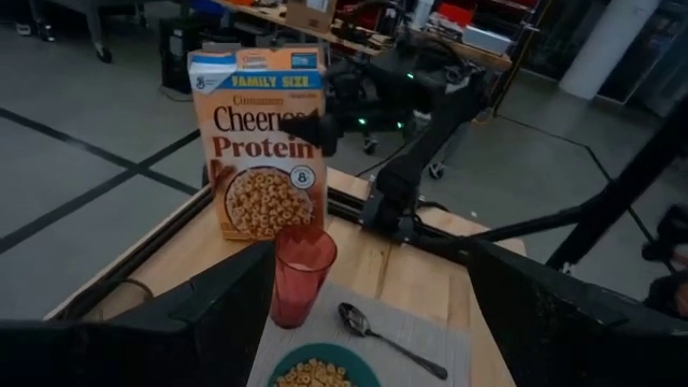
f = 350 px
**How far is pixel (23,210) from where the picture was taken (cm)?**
roughly 160.1 centimeters

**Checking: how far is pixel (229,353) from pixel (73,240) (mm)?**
roughly 1897 millimeters

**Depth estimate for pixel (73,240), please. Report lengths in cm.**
roughly 153.9 centimeters

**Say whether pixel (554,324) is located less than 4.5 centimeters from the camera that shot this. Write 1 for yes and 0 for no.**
0

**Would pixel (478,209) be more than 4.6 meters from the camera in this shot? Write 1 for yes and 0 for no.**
0

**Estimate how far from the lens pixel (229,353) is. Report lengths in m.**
roughly 0.073 meters

